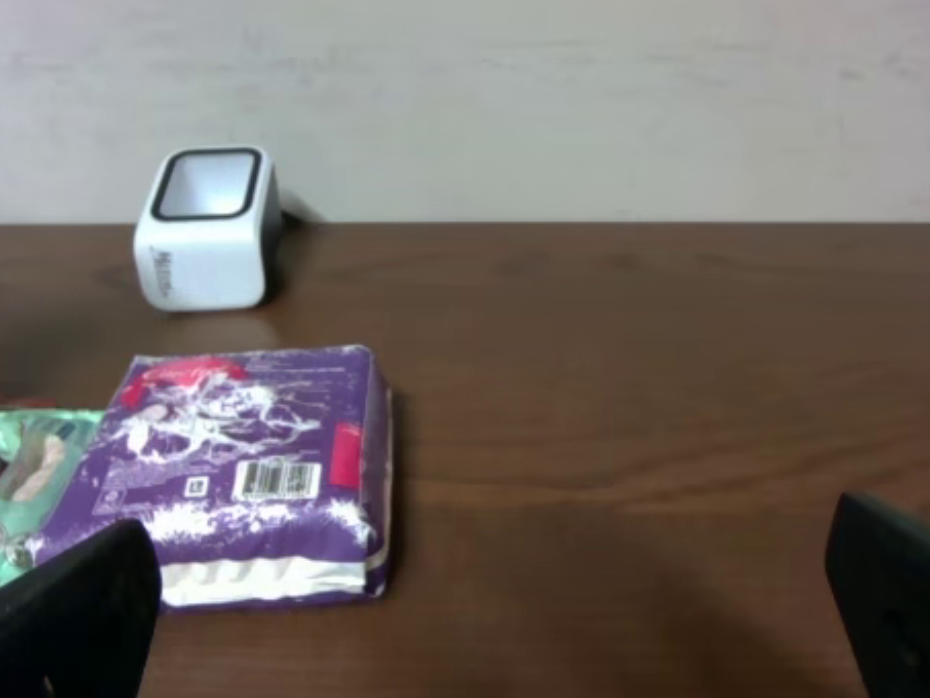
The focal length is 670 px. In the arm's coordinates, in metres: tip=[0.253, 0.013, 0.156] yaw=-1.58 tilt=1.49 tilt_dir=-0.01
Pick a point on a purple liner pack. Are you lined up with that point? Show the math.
Purple liner pack: at (239, 458)
Spot straight below the gripper: below the image
Offset right in the image ≈ -0.095 m
Offset up in the image ≈ 0.137 m
Image right, in the arm's axes = (cos(yaw), sin(yaw)) = (cos(-1.58), sin(-1.58)) = (-0.009, -1.000)
Image up, in the arm's axes = (-sin(yaw), cos(yaw)) = (1.000, -0.009)
Move = offset right × image right + offset up × image up = -0.095 × (-0.009, -1.000) + 0.137 × (1.000, -0.009) = (0.138, 0.094) m
Goal = tip + move = (0.253, 0.013) + (0.138, 0.094) = (0.391, 0.107) m
Distance to move = √(0.138² + 0.094²) = 0.167 m
Lined up (within 0.02 m)? 0.167 ≥ 0.02, so no
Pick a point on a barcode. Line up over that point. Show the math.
Barcode: at (284, 481)
Spot straight below the gripper: below the image
Offset right in the image ≈ -0.075 m
Offset up in the image ≈ 0.126 m
Image right, in the arm's axes = (cos(yaw), sin(yaw)) = (cos(-1.58), sin(-1.58)) = (-0.009, -1.000)
Image up, in the arm's axes = (-sin(yaw), cos(yaw)) = (1.000, -0.009)
Move = offset right × image right + offset up × image up = -0.075 × (-0.009, -1.000) + 0.126 × (1.000, -0.009) = (0.127, 0.074) m
Goal = tip + move = (0.253, 0.013) + (0.127, 0.074) = (0.380, 0.087) m
Distance to move = √(0.127² + 0.074²) = 0.147 m
Lined up before moving (within 0.02 m)? 0.147 ≥ 0.02, so no
